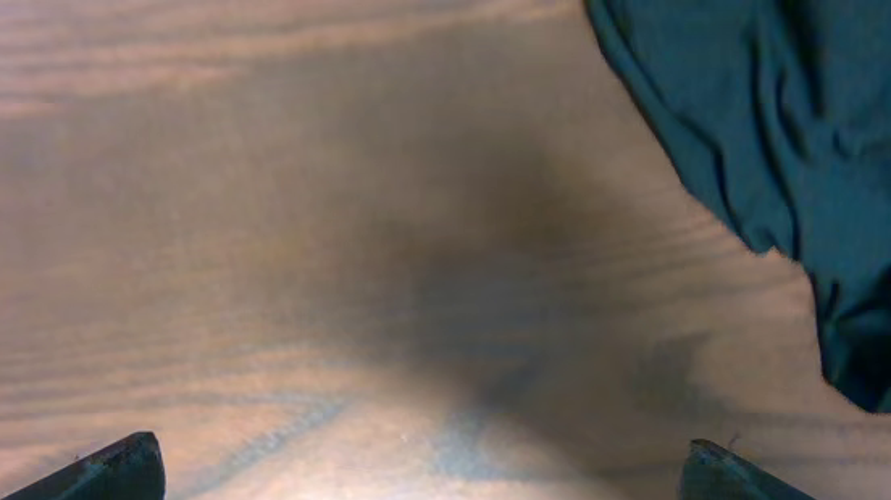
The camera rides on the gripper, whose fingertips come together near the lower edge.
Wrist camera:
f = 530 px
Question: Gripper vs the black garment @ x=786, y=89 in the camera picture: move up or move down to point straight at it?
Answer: up

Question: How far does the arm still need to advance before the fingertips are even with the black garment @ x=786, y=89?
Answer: roughly 6.7 inches

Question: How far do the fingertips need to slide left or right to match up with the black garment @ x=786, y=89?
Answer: right by 6.2 inches

